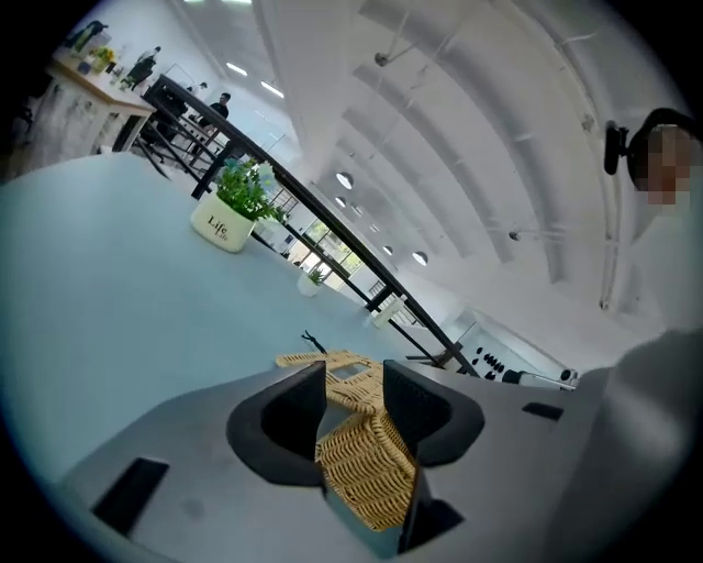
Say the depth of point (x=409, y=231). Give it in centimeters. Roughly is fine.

577

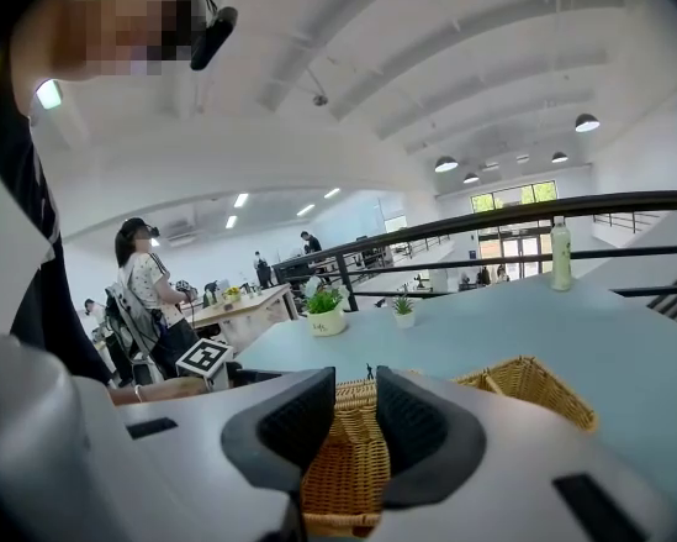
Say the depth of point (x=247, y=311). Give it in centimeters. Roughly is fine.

142

